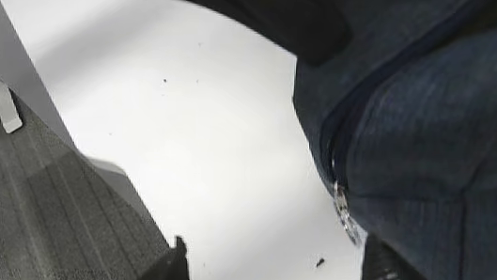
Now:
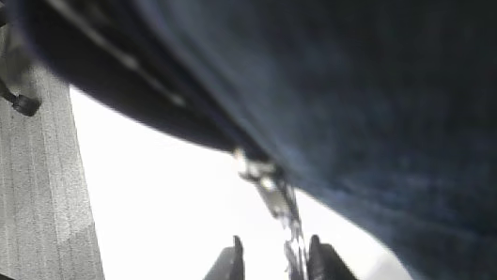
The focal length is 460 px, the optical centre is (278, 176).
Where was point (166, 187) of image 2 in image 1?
[223, 240]
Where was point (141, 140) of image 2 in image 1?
[197, 215]
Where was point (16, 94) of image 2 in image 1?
out of view
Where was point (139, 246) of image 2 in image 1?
[213, 277]
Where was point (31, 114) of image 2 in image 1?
out of view
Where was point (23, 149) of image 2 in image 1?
out of view
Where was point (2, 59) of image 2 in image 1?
out of view
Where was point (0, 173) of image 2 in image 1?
out of view
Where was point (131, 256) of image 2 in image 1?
out of view
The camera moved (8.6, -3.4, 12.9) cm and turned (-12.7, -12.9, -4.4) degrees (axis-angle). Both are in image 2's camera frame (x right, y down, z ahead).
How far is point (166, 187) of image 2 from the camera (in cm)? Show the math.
In image 1: (223, 240)
Lens distortion: small
Without the rotation = (223, 240) rotated by (12.7, 12.9, 4.4) degrees = (327, 137)
Disparity in x = 327 - 166 = 161 px
Pixels from centre = 327 - 278 = 49 px
Depth = (focal length * move right - pixels from centre * move ahead) / disparity = (460 * 8.6 - 49 * 12.9) / 161 = (3956 - 632.1) / 161 = 3323.9 / 161 = 20.6 cm
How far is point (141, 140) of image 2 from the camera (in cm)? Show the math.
In image 1: (197, 215)
Lens distortion: small
Without the rotation = (197, 215) rotated by (12.7, 12.9, 4.4) degrees = (303, 110)
Disparity in x = 303 - 141 = 162 px
Pixels from centre = 303 - 278 = 25 px
Depth = (focal length * move right - pixels from centre * move ahead) / disparity = (460 * 8.6 - 25 * 12.9) / 162 = (3956 - 322.5) / 162 = 3633.5 / 162 = 22.4 cm
